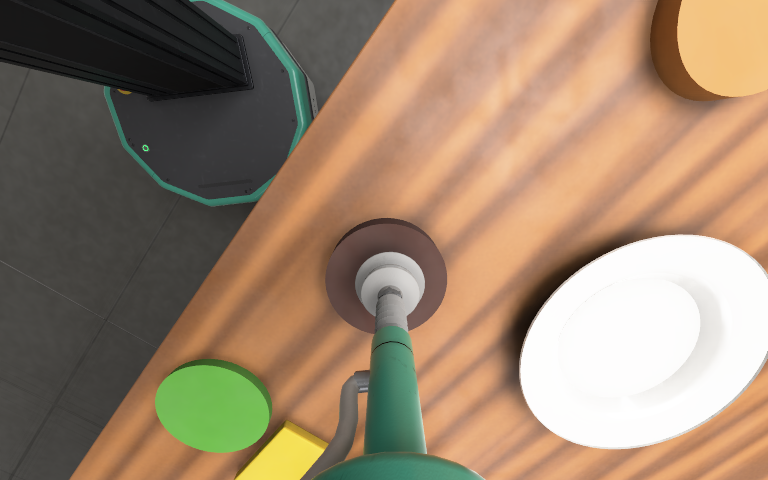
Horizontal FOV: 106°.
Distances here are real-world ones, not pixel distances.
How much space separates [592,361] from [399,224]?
0.21 m

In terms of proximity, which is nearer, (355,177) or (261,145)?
(355,177)

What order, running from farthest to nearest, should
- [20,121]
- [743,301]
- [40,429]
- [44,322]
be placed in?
[40,429] > [44,322] > [20,121] > [743,301]

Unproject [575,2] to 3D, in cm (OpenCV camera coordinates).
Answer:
(11.9, -14.7, 18.1)

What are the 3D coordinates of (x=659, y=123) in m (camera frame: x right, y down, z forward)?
(0.191, -0.081, 0.202)

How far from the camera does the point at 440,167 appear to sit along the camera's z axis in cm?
20.9

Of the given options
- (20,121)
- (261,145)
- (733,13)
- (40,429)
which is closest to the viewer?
(733,13)

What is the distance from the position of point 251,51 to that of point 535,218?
34.38 inches

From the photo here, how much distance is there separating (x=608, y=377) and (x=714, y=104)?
225mm

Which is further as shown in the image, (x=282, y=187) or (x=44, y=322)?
(x=44, y=322)

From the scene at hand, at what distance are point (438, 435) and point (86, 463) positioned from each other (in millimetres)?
349

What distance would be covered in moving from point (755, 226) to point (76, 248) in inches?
71.60

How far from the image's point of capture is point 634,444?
0.26m

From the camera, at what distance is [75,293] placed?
4.103ft

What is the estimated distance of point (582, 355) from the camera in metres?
0.25

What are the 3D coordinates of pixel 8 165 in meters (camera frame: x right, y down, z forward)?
(-1.403, -0.278, 1.092)

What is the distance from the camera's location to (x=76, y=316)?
1283 millimetres

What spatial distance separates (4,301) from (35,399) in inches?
20.99

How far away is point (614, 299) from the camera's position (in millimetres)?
237

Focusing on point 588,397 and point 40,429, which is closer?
point 588,397

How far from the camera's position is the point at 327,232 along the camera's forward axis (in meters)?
0.22

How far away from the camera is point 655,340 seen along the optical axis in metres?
0.25

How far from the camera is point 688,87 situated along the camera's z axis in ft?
0.61
